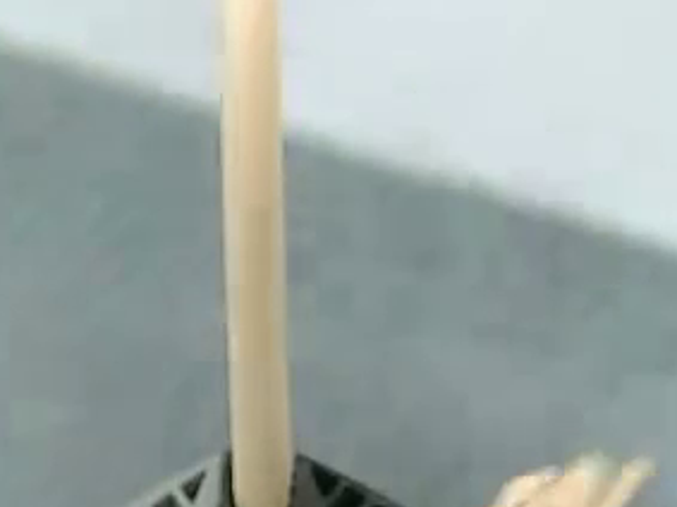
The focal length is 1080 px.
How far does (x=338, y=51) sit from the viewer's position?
1.631ft

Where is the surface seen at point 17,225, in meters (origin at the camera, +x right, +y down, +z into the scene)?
(-0.125, -0.011, 0.419)

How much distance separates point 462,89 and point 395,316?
0.113 metres

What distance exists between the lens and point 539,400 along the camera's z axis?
523mm

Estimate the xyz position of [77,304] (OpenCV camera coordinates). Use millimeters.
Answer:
(-101, 20, 416)

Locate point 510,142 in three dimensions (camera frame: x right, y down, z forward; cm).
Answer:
(8.7, -5.6, 55.2)

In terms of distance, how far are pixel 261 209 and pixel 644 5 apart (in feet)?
1.351

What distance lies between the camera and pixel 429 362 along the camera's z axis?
499 millimetres

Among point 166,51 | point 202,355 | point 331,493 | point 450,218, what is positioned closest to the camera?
point 331,493

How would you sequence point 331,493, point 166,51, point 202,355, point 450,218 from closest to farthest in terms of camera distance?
point 331,493
point 202,355
point 166,51
point 450,218

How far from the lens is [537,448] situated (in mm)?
507

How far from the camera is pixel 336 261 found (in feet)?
1.636

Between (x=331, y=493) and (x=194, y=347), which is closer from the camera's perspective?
(x=331, y=493)

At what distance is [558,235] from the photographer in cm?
59.1

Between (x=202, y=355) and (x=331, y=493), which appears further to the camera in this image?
(x=202, y=355)

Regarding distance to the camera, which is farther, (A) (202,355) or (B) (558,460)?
(B) (558,460)

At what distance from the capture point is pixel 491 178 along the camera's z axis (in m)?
0.571

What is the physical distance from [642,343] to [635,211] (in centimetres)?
7.4

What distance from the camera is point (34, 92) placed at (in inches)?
17.98

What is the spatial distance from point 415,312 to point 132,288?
142 millimetres

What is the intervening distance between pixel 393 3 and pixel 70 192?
0.528ft

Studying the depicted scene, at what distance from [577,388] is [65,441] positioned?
0.881 feet

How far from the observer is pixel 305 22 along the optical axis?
0.484 metres
